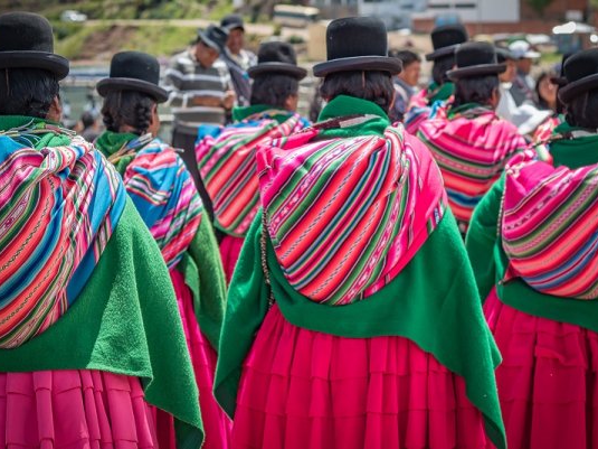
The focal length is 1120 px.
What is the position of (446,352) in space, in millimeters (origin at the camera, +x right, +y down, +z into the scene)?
(511, 442, 3884)

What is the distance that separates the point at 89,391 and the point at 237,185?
10.6 feet

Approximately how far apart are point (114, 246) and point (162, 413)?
37.9 inches

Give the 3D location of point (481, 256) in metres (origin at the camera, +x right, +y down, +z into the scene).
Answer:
(0.84, 0.15, 5.16)

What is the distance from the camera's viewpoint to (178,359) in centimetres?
362

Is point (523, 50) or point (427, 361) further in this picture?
point (523, 50)

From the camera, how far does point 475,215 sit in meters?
5.19

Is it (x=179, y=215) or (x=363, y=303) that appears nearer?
(x=363, y=303)

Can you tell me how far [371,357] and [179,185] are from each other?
63.9 inches

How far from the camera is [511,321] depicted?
488cm

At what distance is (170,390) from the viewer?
3639 mm

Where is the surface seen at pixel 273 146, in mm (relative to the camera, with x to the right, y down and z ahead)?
(-94, -287, 4118)

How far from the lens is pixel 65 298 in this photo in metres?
3.40

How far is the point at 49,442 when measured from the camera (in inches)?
131

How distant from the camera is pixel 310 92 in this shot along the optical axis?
16.8 meters

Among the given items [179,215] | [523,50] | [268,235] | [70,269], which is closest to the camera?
[70,269]

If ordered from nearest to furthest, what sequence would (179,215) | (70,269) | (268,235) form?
(70,269)
(268,235)
(179,215)

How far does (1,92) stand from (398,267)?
1439 millimetres

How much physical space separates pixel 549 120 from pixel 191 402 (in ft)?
13.4

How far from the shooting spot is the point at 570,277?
462 cm

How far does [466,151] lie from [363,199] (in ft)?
10.4

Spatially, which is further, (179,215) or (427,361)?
(179,215)

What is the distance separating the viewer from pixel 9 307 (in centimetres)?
330
